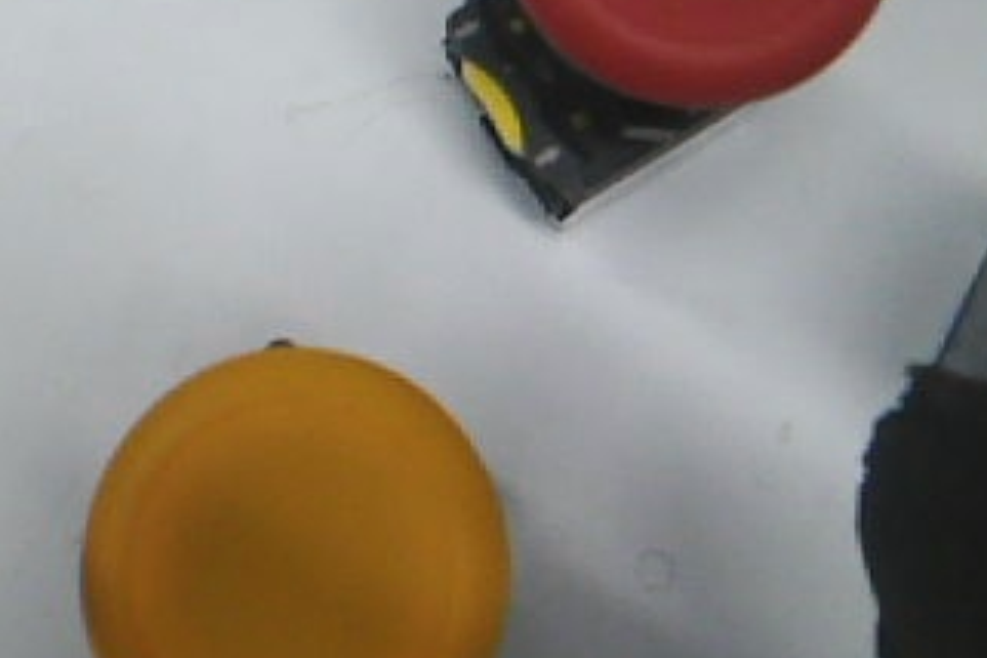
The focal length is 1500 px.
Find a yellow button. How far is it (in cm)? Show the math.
Location: (293, 536)
Opposite edges: (84, 573), (508, 573)
Apparent size = 508 - 84 = 424 px
Physical size ≈ 3.8 cm
Depth = focal length × physical size / apparent size = 1500 × 3.8 / 424 = 13.4 cm
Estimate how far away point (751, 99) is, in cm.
14.5
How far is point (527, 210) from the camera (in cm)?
21.5
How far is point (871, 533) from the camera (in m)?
0.104
